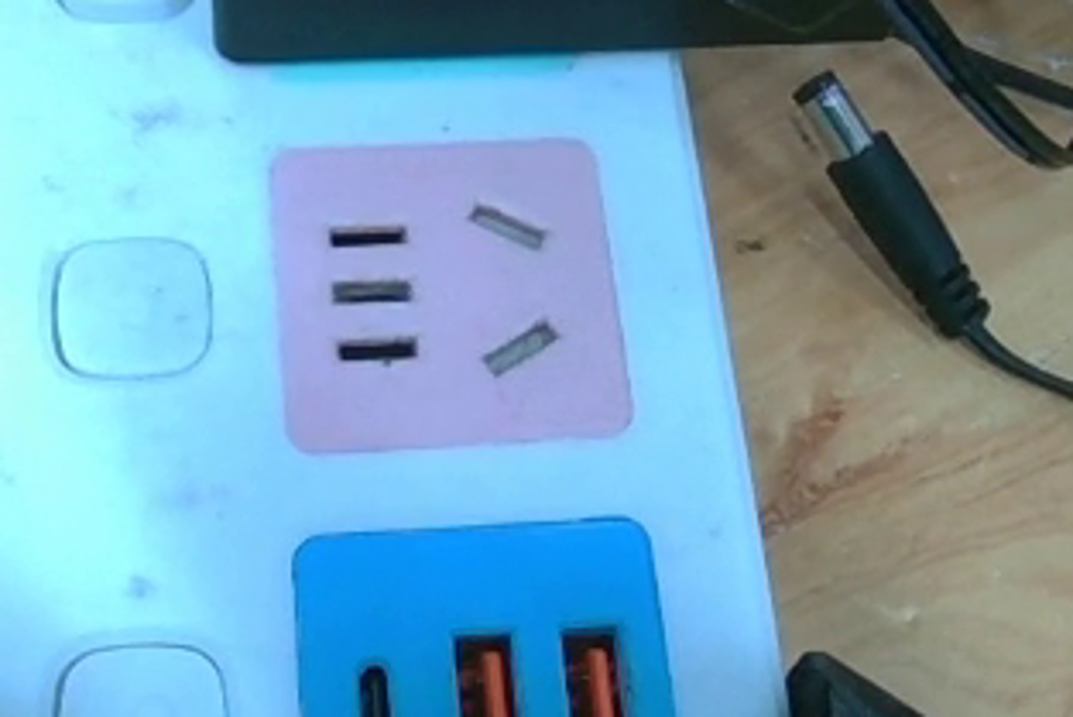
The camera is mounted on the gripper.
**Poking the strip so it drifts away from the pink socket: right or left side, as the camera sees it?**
right

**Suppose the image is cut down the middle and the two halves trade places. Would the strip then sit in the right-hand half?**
yes

